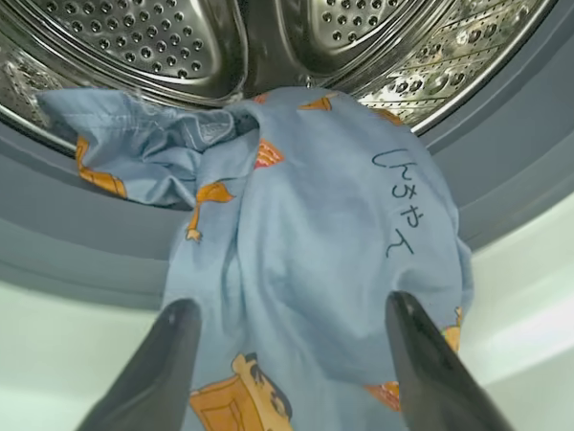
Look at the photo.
Question: Guess how far the point at [76, 24] is from the lens. (in metres) Number only.
Answer: 0.455

Question: How far does the camera sit from the point at [175, 251], in metres? Number only.
Answer: 0.184

Question: How far away does the point at [227, 306] sit from the point where this was shot, in metres? Number only.
Answer: 0.182

Question: If I'm looking through this camera, how far away is the point at [246, 293], in metres? Number only.
Answer: 0.180

Question: Between the point at [363, 17] and the point at [218, 241], which is further from where the shot was taken?
Answer: point at [363, 17]

Question: What depth does the camera see the point at [451, 403] at, in metres? Number only.
Answer: 0.072

